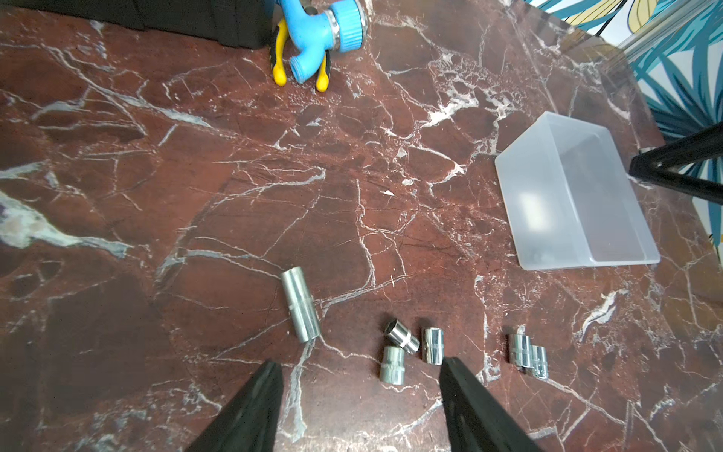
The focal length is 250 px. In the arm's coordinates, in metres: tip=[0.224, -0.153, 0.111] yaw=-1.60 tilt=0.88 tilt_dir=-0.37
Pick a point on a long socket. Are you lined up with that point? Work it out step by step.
Long socket: pixel (299, 309)
Where the gripper would land, going straight down: (308, 346)
Error right in the picture ≈ -0.011 m
Error up in the picture ≈ 0.024 m
Picture right, in the arm's axes = (cos(yaw), sin(yaw)) = (cos(-1.60), sin(-1.60)) = (-0.029, -1.000)
Picture up, in the arm's axes = (-sin(yaw), cos(yaw)) = (1.000, -0.029)
Move = error right × picture right + error up × picture up = -0.011 × (-0.029, -1.000) + 0.024 × (1.000, -0.029) = (0.024, 0.010) m
Target = tip + move = (0.224, -0.153) + (0.024, 0.010) = (0.248, -0.143) m
Length of the move = √(0.024² + 0.010²) = 0.026 m
Lined up (within 0.02 m)? 0.026 ≥ 0.02, so no
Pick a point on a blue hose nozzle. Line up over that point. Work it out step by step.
Blue hose nozzle: pixel (321, 32)
Where the gripper would land, going straight down: (308, 346)
Error right in the picture ≈ -0.012 m (measured parallel to the ground, though from here the point appears right of the landing spot)
Error up in the picture ≈ 0.246 m
Picture right, in the arm's axes = (cos(yaw), sin(yaw)) = (cos(-1.60), sin(-1.60)) = (-0.029, -1.000)
Picture up, in the arm's axes = (-sin(yaw), cos(yaw)) = (1.000, -0.029)
Move = error right × picture right + error up × picture up = -0.012 × (-0.029, -1.000) + 0.246 × (1.000, -0.029) = (0.246, 0.005) m
Target = tip + move = (0.224, -0.153) + (0.246, 0.005) = (0.470, -0.148) m
Length of the move = √(0.246² + 0.005²) = 0.246 m
Lined up before the move (within 0.02 m)? 0.246 ≥ 0.02, so no
